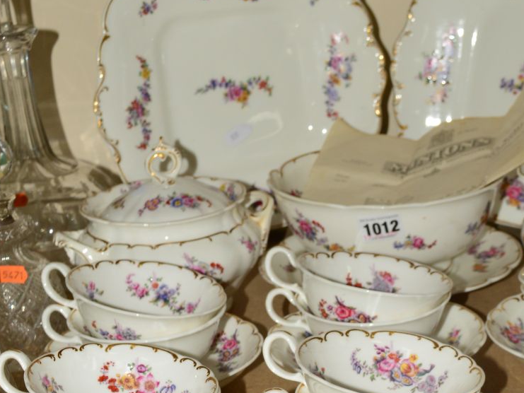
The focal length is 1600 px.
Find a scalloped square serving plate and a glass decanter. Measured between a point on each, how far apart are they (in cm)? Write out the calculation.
Scalloped square serving plate: at (235, 59), depth ≈ 110.5 cm
Glass decanter: at (18, 95), depth ≈ 103.2 cm
Gap across the image ≈ 13.9 cm
Depth gap = 110.5 - 103.2 = 7.3 cm
Total distance = √(gap across the image² + depth gap²) = √(13.9² + 7.3²) = 15.7 cm
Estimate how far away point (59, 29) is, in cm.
112.6
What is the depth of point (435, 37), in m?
1.107
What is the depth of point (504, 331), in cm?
94.5
